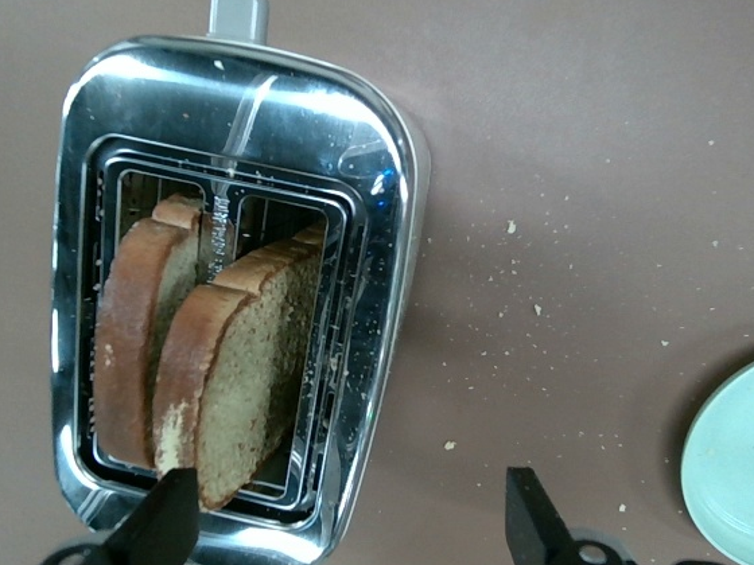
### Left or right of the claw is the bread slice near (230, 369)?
Should be left.

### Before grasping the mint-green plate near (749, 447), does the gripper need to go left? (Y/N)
N.

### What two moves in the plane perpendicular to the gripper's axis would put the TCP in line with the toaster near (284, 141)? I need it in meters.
The gripper should go 0.029 m left and 0.112 m up.

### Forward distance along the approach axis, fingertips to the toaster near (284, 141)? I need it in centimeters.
4.4 cm along the approach axis.

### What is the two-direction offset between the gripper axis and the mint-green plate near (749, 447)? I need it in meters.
Go 0.286 m right and 0.084 m down.

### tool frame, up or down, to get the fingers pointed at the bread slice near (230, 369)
Shift up.

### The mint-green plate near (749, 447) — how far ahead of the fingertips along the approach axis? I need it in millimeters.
Roughly 224 mm.

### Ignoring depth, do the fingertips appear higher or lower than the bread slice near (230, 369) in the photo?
The fingertips are lower in the photo.

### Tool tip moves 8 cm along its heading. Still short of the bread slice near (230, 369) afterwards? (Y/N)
N.

